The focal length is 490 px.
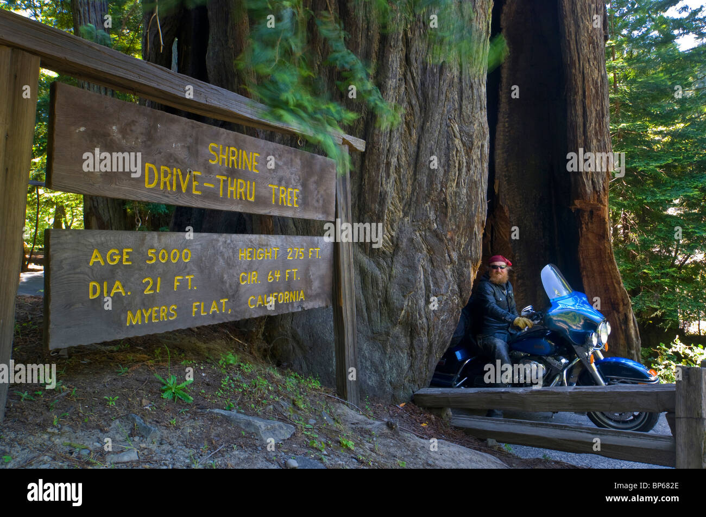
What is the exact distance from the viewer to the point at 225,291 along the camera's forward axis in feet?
10.5

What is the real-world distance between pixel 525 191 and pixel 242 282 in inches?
269

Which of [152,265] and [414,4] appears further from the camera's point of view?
[414,4]

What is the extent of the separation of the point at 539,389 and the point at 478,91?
3.56 m

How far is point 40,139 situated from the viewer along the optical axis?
9234 millimetres

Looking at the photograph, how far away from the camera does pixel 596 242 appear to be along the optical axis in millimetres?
7805

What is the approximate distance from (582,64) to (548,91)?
3.86 ft

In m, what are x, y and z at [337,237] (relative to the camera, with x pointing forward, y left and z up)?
(4.23, 0.13, 0.18)

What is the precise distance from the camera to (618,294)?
7.73m

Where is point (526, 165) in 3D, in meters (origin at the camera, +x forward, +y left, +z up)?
(8.86, -3.13, 1.68)

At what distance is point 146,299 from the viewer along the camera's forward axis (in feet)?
8.91

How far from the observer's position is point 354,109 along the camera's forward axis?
198 inches

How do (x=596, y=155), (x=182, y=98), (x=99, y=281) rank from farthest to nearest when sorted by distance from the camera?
(x=596, y=155), (x=182, y=98), (x=99, y=281)

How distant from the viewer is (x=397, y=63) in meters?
5.19

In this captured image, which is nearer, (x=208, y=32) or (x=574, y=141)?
(x=208, y=32)

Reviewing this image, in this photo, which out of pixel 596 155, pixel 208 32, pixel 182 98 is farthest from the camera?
pixel 596 155

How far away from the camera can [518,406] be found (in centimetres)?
481

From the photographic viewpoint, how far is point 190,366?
3520 mm

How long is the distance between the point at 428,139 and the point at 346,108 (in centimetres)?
106

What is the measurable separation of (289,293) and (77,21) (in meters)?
4.97

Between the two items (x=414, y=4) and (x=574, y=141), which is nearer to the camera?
(x=414, y=4)

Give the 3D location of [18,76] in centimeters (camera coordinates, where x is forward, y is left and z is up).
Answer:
(222, 152, 83)

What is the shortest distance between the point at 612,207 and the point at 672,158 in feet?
6.08
